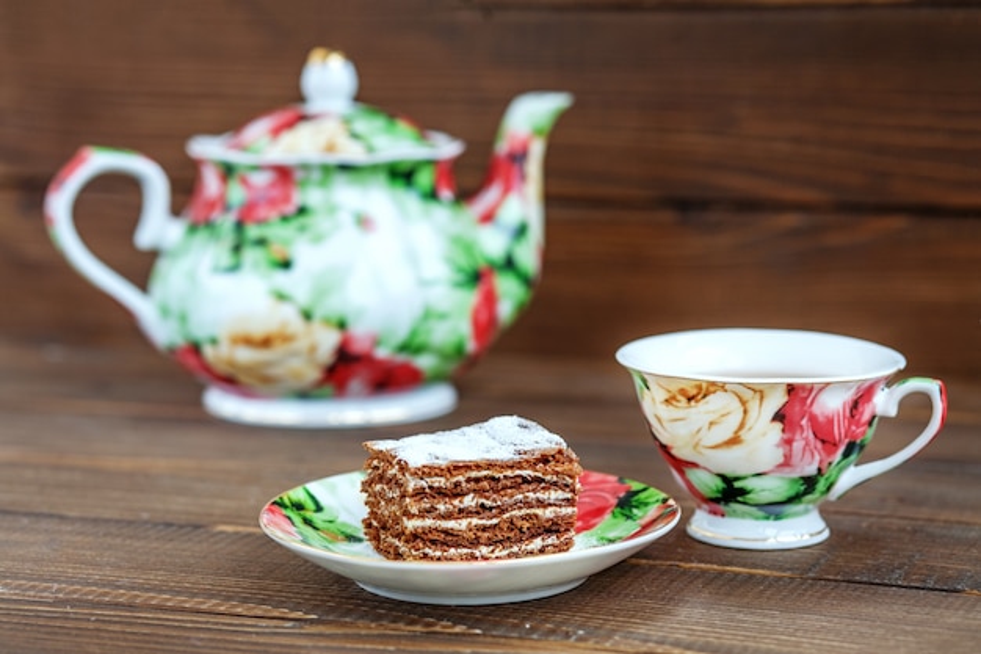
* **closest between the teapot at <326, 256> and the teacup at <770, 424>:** teacup
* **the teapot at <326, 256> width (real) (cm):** 20.3
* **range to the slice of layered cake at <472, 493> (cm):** 71.5
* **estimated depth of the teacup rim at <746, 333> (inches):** 32.4
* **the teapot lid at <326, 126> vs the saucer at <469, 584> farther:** teapot lid
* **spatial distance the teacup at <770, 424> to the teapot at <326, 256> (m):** 0.259
